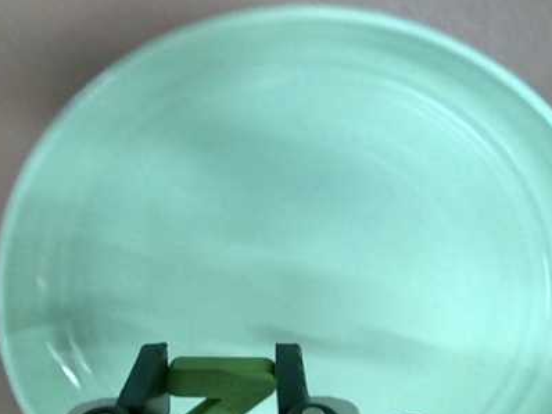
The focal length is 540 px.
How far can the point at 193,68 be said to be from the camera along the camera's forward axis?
0.518 ft

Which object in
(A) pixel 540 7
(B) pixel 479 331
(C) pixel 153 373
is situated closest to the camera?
(C) pixel 153 373

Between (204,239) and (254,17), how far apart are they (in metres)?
0.08

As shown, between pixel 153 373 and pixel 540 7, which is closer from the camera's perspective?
pixel 153 373

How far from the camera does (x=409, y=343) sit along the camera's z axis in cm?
19.2

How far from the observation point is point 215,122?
0.566ft

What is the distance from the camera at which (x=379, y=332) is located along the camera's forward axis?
0.630 feet

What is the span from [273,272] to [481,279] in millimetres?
70

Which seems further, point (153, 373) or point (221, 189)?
point (221, 189)

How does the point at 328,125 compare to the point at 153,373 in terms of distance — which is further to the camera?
the point at 328,125

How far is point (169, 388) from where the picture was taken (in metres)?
0.15

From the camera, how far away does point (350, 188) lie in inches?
7.01

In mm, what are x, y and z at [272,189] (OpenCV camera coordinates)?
(-1, -6, 179)

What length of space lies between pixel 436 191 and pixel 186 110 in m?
0.09

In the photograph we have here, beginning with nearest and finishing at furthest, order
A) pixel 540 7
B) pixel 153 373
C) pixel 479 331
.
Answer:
pixel 153 373, pixel 540 7, pixel 479 331

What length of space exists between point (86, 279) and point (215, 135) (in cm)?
6.9

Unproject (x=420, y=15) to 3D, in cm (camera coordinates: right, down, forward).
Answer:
(4.5, -5.9, 16.5)

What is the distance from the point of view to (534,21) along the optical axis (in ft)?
0.54

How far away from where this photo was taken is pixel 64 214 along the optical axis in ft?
0.58

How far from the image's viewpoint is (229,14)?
6.60 inches

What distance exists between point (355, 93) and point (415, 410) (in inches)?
4.56

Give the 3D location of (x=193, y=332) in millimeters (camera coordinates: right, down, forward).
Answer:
(-30, 45, 195)

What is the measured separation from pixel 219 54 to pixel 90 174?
0.192 ft
